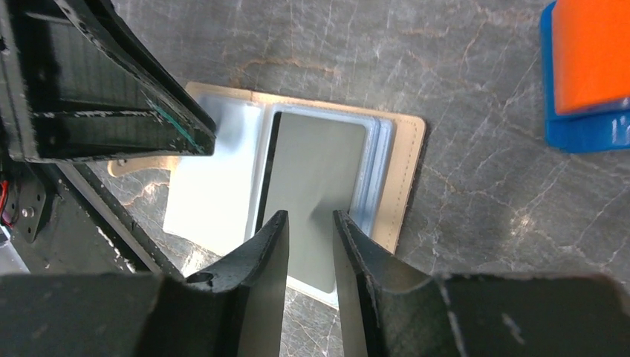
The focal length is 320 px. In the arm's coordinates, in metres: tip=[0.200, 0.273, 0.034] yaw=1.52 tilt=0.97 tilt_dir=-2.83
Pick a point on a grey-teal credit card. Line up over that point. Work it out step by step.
Grey-teal credit card: pixel (315, 164)
Going straight down, the gripper lands at: (324, 213)
Gap right in the picture ~ -0.005 m
Gap up in the picture ~ 0.025 m
Picture right, in the arm's axes = (cos(yaw), sin(yaw)) = (cos(1.52), sin(1.52)) = (0.051, 0.999)
Picture up, in the arm's axes = (-sin(yaw), cos(yaw)) = (-0.999, 0.051)
Move = gap right * picture right + gap up * picture up = -0.005 * (0.051, 0.999) + 0.025 * (-0.999, 0.051) = (-0.025, -0.004) m
Target = tip + move = (0.200, 0.273) + (-0.025, -0.004) = (0.175, 0.269) m
Distance to move = sqrt((-0.025)**2 + (-0.004)**2) = 0.025 m
Lined up already (within 0.02 m)? 0.025 >= 0.02, so no
